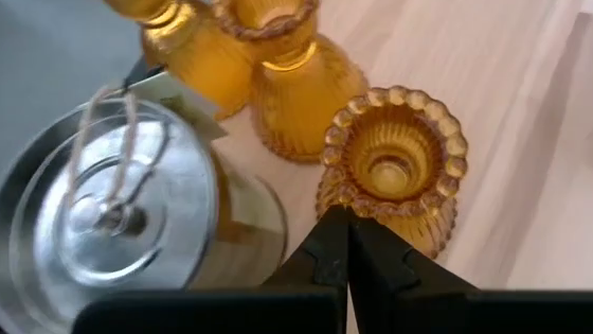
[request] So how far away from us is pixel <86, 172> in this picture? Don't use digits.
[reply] twelve centimetres
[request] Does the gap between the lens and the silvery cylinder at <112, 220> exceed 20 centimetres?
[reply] no
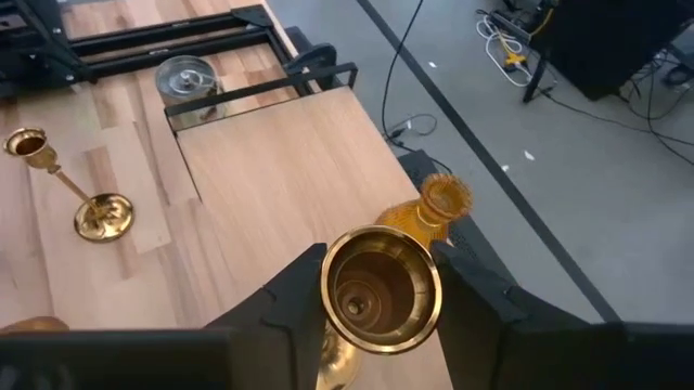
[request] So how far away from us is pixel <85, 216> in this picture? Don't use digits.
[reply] forty-three centimetres
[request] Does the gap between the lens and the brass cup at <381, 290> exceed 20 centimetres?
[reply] no
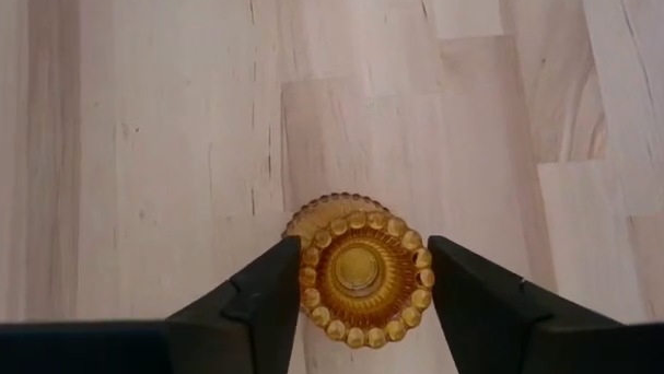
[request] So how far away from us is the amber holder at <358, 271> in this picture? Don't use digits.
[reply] ten centimetres
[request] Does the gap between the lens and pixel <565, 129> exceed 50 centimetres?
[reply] no
